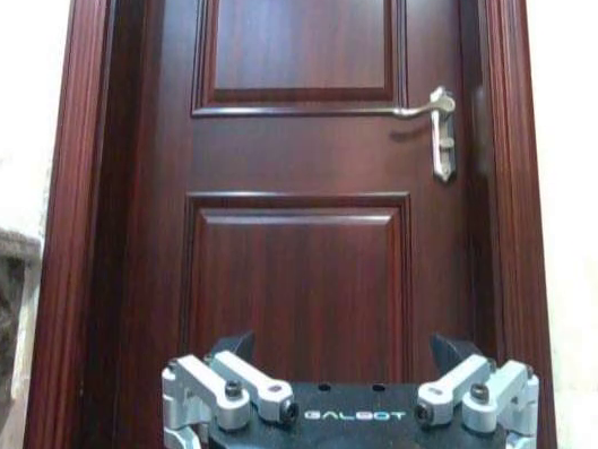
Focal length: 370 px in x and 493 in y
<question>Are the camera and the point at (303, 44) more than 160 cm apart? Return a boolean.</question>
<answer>False</answer>
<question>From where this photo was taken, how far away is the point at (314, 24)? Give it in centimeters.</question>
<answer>79.1 cm.</answer>
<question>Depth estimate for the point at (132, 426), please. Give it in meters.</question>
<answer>0.723 m.</answer>
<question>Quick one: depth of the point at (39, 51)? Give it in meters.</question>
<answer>0.753 m.</answer>
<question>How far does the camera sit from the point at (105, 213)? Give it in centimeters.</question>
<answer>69.9 cm.</answer>
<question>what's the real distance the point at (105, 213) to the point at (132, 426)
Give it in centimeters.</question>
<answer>30.7 cm.</answer>
